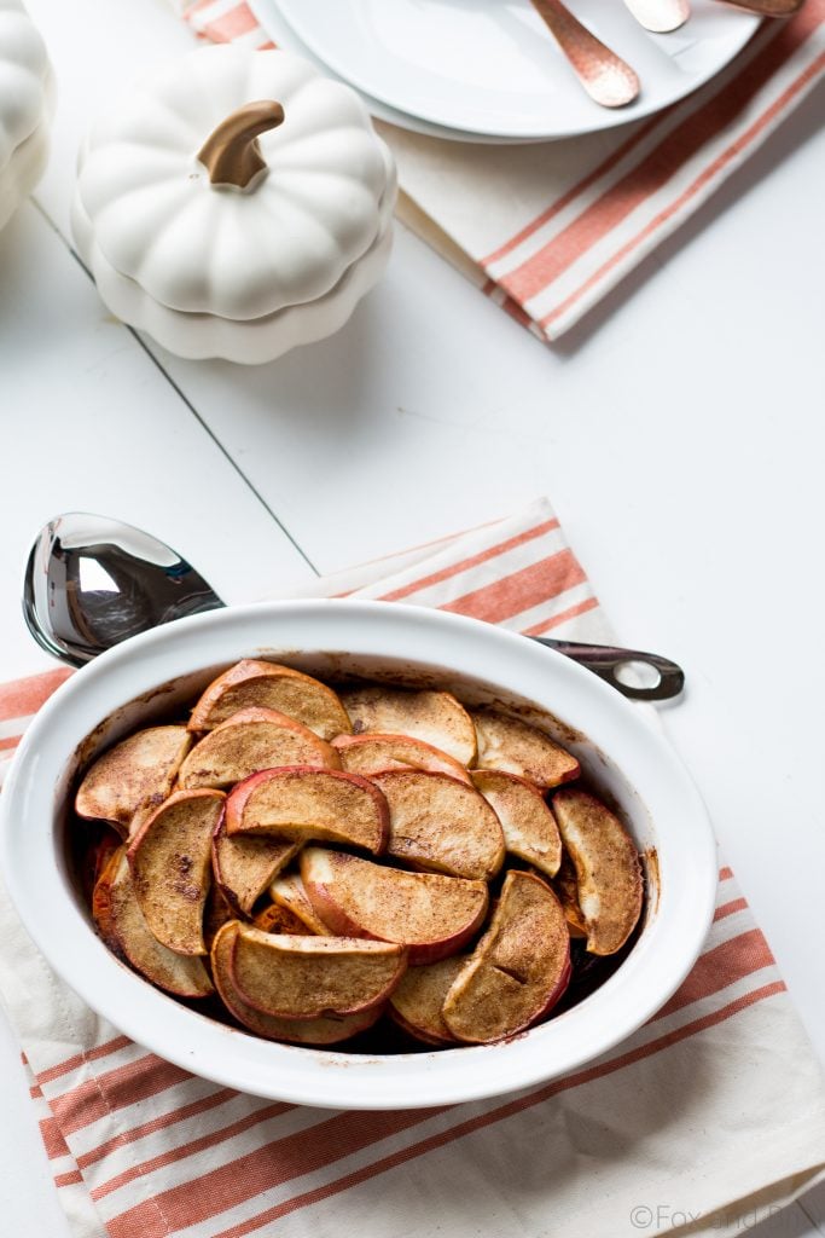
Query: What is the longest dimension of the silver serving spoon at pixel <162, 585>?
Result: Looks like 24.6 cm.
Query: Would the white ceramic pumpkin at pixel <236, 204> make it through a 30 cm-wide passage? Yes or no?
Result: yes
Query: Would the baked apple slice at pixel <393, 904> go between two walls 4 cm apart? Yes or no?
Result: yes
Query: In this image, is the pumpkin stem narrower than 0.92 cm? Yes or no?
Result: no
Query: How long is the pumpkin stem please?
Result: About 3.7 cm.
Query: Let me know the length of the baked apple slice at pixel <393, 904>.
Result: Looks like 6.1 cm.
